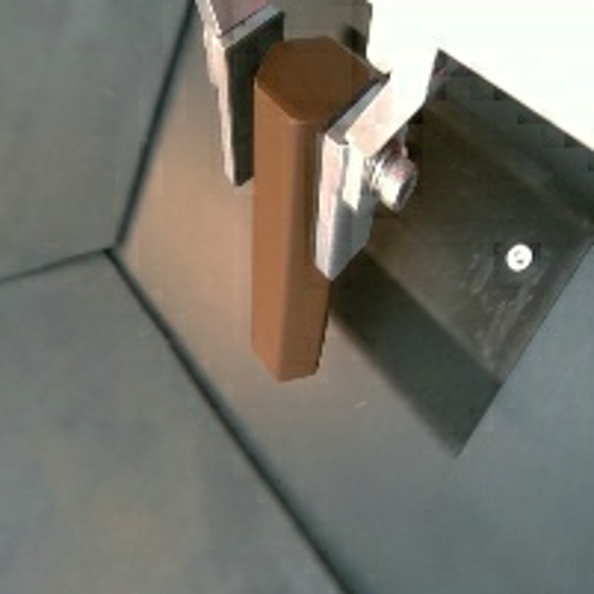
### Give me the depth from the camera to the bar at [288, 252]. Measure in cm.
14.7

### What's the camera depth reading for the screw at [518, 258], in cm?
23.3

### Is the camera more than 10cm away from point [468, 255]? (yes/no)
yes

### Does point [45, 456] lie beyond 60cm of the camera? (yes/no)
no

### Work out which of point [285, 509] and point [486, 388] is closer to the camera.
point [486, 388]

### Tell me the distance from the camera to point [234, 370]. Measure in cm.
35.0

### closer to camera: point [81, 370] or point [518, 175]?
point [518, 175]

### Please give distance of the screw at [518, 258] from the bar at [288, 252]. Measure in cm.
14.2

